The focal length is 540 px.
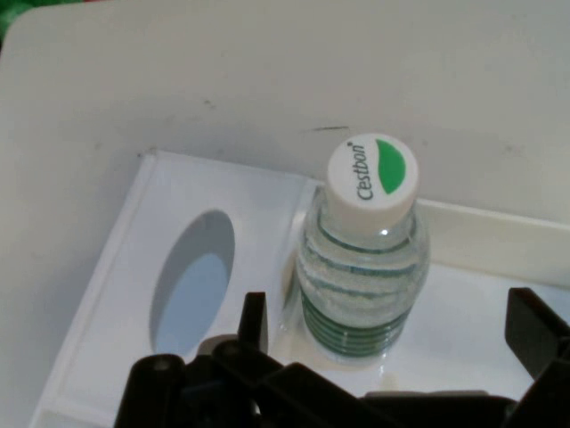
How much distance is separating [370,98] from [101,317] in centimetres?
26.5

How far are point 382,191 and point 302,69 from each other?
0.298 m

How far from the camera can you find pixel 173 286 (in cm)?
33.2

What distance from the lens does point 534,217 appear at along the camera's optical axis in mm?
374

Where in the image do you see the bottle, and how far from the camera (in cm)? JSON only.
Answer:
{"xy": [365, 259], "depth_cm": 20.8}

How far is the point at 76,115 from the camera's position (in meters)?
0.455

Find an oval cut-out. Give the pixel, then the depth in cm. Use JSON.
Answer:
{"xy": [191, 277], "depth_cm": 37.0}

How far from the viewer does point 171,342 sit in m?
0.354

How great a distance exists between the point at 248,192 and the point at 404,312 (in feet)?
0.381

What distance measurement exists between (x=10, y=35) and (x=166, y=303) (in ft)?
1.126

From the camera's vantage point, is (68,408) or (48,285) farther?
(48,285)

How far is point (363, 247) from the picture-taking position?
0.665 ft

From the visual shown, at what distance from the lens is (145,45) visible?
484mm

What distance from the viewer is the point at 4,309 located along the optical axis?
1.252 feet

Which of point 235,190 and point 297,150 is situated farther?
point 297,150

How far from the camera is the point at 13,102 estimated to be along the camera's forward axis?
0.468 meters

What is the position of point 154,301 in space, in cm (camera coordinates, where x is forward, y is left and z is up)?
(29.7, 7.2, -4.9)

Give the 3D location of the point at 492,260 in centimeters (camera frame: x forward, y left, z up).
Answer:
(33.7, -12.8, -2.9)

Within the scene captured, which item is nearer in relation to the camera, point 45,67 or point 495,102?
point 495,102
